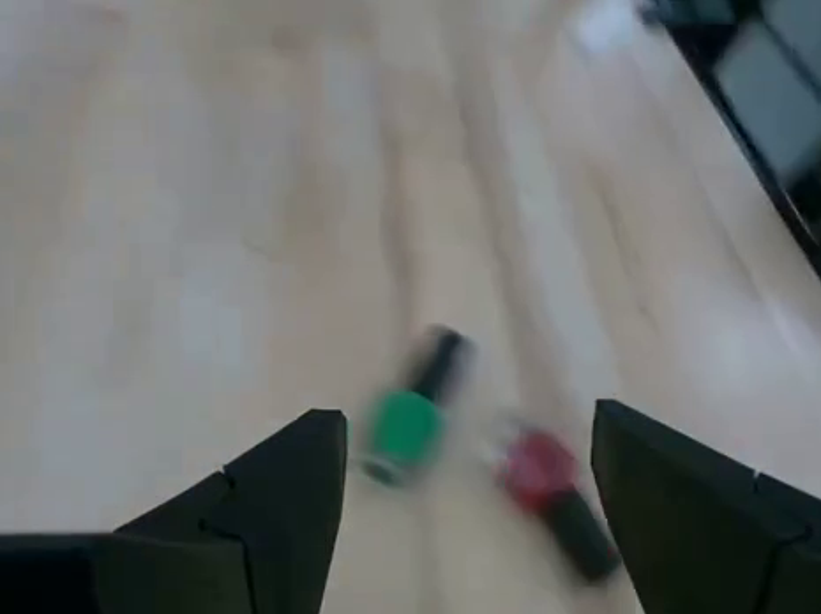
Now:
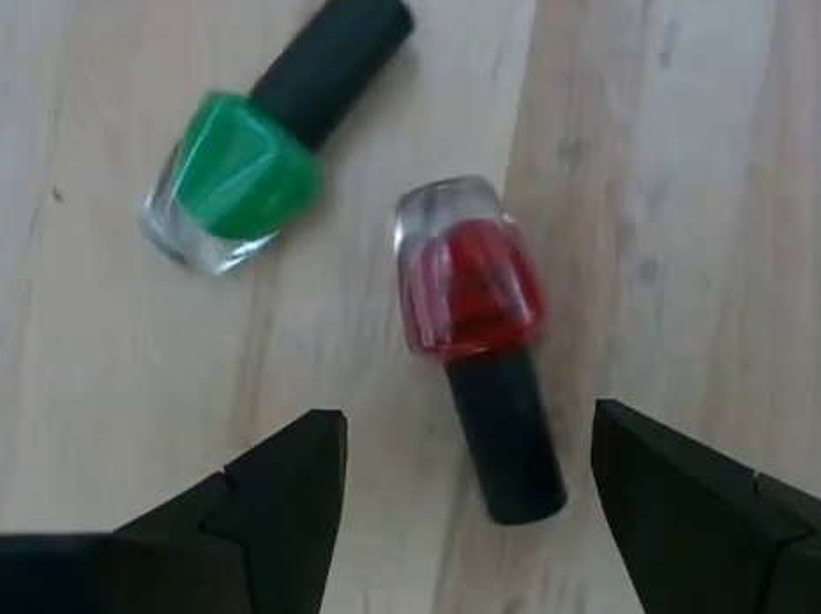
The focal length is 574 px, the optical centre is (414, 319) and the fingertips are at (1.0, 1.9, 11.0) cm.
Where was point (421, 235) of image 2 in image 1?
[509, 436]
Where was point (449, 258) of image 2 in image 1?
[529, 446]
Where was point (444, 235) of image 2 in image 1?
[523, 434]
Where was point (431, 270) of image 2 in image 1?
[525, 456]
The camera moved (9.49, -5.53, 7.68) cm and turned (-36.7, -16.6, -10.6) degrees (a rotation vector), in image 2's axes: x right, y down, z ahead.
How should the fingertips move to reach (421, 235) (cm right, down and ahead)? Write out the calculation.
Match in image 1: (509, 436)
Lens distortion: small
Corrected for the turn = (509, 436) rotated by (36.7, 16.6, 10.6) degrees = (724, 79)
Shift in x = 724 - 421 = 303 px
Pixels from centre = 724 - 414 = 310 px
Depth = (focal length · move right - pixels from centre · move ahead) / shift = (574 · 9.49 - 310 · 7.68) / 303 = (5447.26 - 2380.8) / 303 = 3066.46 / 303 = 10.1 cm
Right of the camera = (x - centre x) · depth / focal length = (421 - 414) · 10.1 / 574 = 0.1 cm
Down from the camera = (y - centre y) · depth / focal length = (235 - 319) · 10.1 / 574 = -1.5 cm
Offset = (right, down, depth) - fingertips = (0.1, -1.5, 10.1) - (1.0, 1.9, 11.0) = (-0.9, -3.4, -0.9) cm
Between the fingers? no
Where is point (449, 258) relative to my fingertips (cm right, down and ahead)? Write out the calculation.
Match in image 1: (529, 446)
Lens distortion: small
Corrected for the turn = (529, 446) rotated by (36.7, 16.6, 10.6) degrees = (744, 95)
Shift in x = 744 - 449 = 295 px
Pixels from centre = 744 - 414 = 330 px
Depth = (focal length · move right - pixels from centre · move ahead) / shift = (574 · 9.49 - 330 · 7.68) / 295 = (5447.26 - 2534.4) / 295 = 2912.86 / 295 = 9.9 cm
Right of the camera = (x - centre x) · depth / focal length = (449 - 414) · 9.9 / 574 = 0.6 cm
Down from the camera = (y - centre y) · depth / focal length = (258 - 319) · 9.9 / 574 = -1.1 cm
Offset = (right, down, depth) - fingertips = (0.6, -1.1, 9.9) - (1.0, 1.9, 11.0) = (-0.4, -3.0, -1.1) cm
Between the fingers? no
